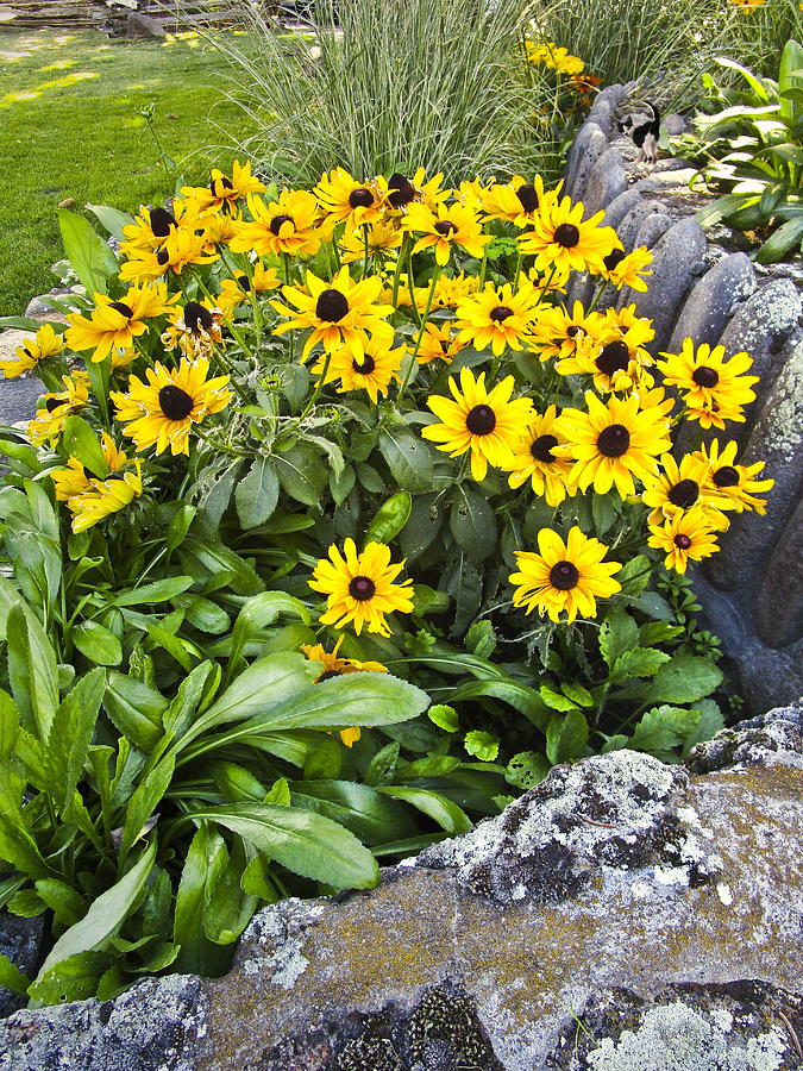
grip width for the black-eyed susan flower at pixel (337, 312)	96 mm
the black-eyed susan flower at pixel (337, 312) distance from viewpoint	910 mm
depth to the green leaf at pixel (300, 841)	795 mm
